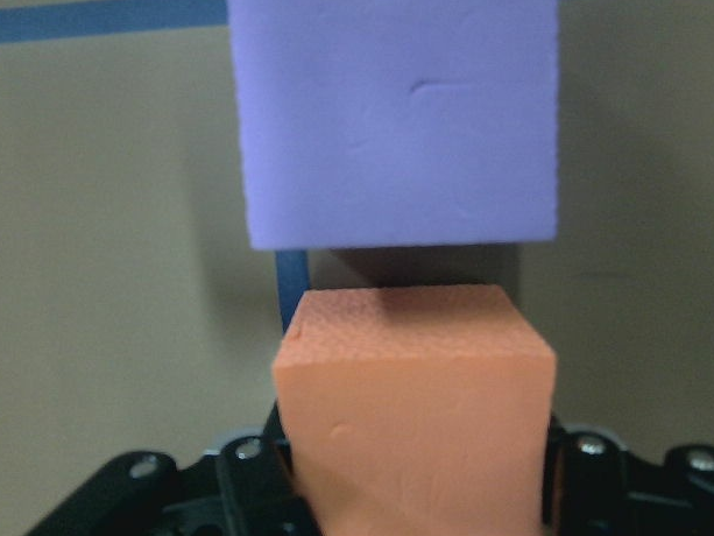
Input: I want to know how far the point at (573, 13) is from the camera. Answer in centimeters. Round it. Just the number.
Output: 16
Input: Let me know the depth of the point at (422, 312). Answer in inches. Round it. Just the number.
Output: 5
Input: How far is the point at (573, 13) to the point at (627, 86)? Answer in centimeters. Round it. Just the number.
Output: 3
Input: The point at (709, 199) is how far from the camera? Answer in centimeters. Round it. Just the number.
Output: 16
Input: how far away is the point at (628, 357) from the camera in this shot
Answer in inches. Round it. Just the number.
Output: 7
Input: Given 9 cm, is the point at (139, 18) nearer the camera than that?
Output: no
